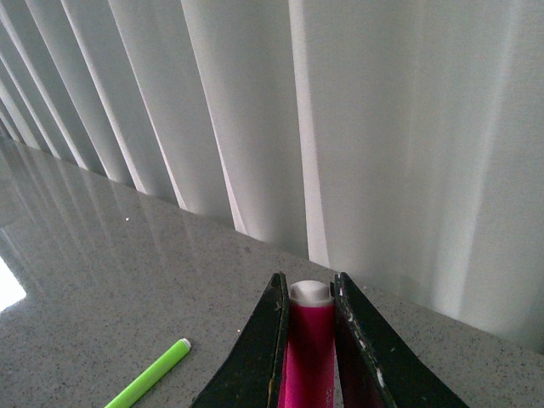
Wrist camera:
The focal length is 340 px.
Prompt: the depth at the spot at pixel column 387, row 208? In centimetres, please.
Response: 38.7

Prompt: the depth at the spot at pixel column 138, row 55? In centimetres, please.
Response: 45.8

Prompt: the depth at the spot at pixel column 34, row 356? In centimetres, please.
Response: 38.5

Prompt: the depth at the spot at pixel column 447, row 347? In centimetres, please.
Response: 31.7

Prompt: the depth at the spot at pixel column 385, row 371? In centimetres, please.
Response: 6.2

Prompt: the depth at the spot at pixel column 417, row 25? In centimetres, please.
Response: 28.3

